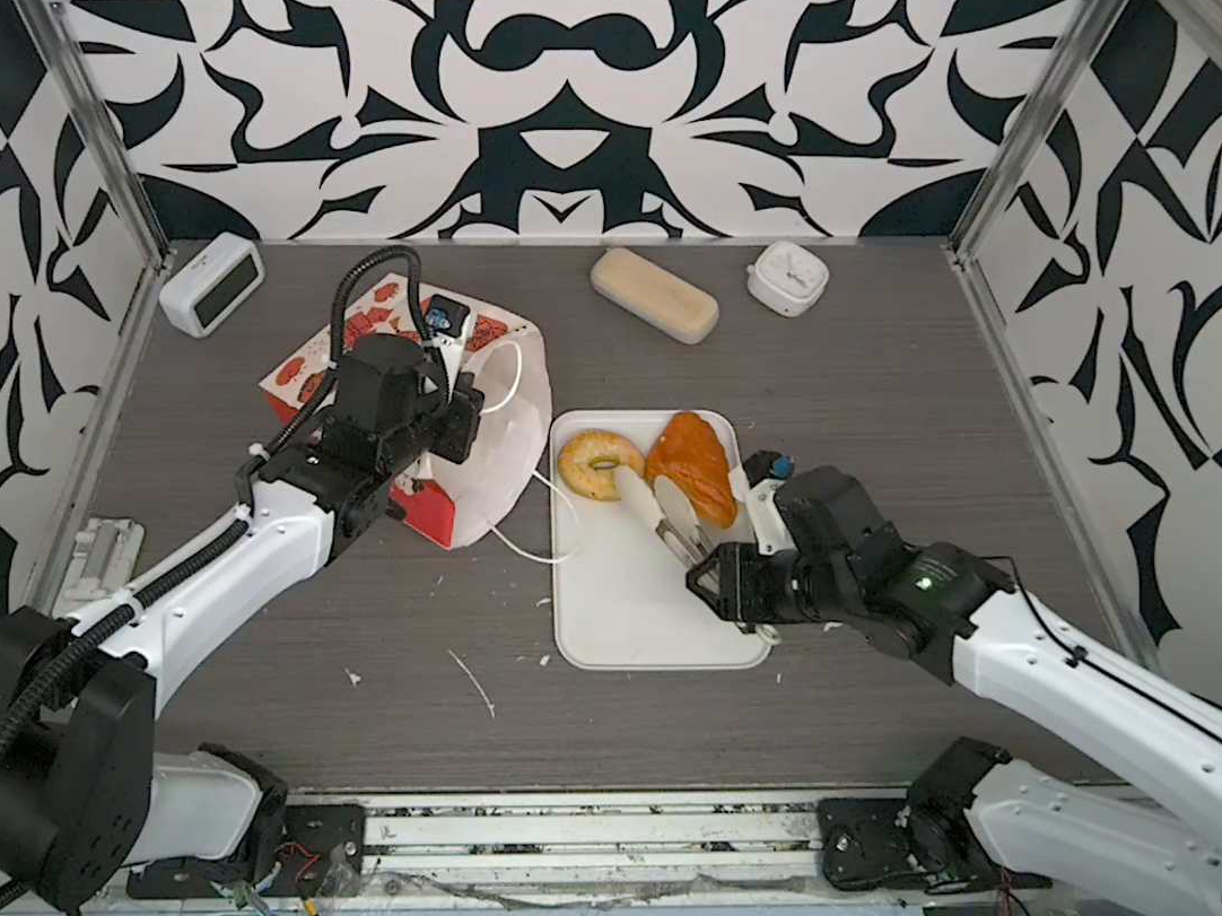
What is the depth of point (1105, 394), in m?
0.994
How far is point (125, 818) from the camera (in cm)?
45.6
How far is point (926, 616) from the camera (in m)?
0.564
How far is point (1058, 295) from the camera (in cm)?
108.1
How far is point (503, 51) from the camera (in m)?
1.058
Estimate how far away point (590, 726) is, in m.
0.821
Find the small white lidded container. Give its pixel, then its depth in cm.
(784, 276), 115.3 cm
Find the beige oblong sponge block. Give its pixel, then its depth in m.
(654, 295), 1.127 m
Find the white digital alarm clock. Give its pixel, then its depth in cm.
(225, 277), 110.0 cm
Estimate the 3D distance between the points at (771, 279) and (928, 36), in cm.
34.6
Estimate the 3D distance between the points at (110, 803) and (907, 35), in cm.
108.4
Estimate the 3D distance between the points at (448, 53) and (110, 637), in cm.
79.5
